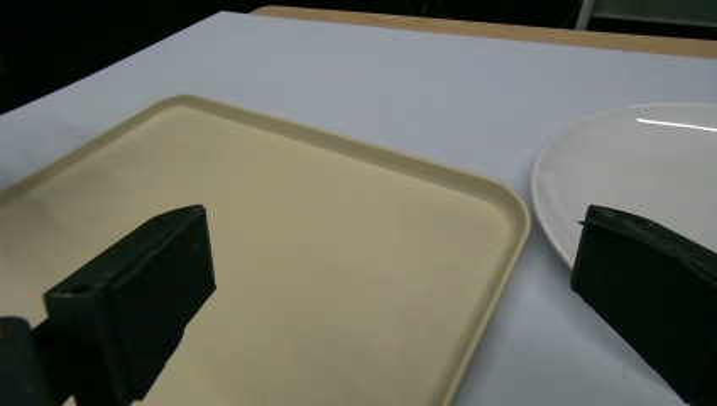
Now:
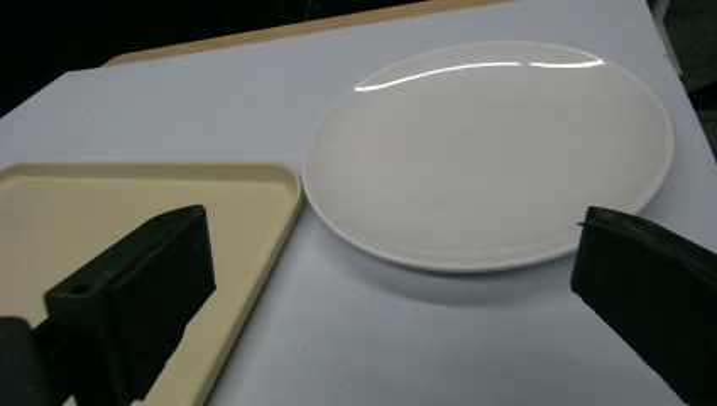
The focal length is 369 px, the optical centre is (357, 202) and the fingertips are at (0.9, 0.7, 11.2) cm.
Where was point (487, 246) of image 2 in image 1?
out of view
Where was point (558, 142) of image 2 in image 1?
out of view
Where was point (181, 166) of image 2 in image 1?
[371, 149]
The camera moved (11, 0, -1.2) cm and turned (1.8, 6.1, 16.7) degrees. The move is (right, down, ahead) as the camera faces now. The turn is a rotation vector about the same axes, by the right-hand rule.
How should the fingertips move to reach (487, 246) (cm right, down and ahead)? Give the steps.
In image 1: out of view, so can't triangulate
Depth by eye ≈ 17.2 cm
Right of the camera = (x - centre x) × depth / focal length = (487 - 357) × 17.2 / 369 = 6.1 cm
Down from the camera = (y - centre y) × depth / focal length = (246 - 202) × 17.2 / 369 = 2.1 cm
Offset = (right, down, depth) - fingertips = (6.1, 2.1, 17.2) - (0.9, 0.7, 11.2) = (5.2, 1.4, 6.0) cm
Is that point where the fingertips would close? no
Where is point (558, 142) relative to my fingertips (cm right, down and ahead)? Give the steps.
In image 1: out of view, so can't triangulate
Depth by eye ≈ 21.0 cm
Right of the camera = (x - centre x) × depth / focal length = (558 - 357) × 21.0 / 369 = 11.4 cm
Down from the camera = (y - centre y) × depth / focal length = (142 - 202) × 21.0 / 369 = -3.4 cm
Offset = (right, down, depth) - fingertips = (11.4, -3.4, 21.0) - (0.9, 0.7, 11.2) = (10.5, -4.1, 9.8) cm
Is that point where the fingertips would close? no
